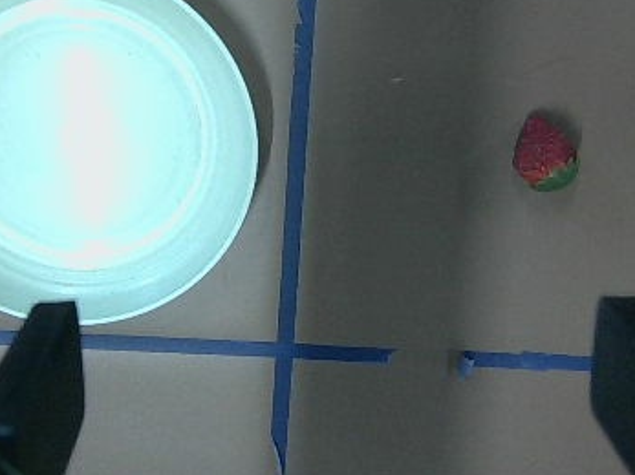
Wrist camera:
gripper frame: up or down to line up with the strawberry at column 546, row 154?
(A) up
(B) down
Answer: B
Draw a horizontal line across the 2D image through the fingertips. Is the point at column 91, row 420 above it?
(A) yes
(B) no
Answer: B
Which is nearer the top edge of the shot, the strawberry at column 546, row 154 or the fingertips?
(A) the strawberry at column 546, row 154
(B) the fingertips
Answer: A
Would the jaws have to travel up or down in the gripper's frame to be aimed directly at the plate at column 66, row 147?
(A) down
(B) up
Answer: A
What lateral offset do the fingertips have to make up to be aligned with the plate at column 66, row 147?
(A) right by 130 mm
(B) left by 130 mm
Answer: B
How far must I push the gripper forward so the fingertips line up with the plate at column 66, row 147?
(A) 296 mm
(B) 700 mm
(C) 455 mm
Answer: A
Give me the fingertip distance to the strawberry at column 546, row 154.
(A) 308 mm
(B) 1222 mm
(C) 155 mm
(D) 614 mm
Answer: A
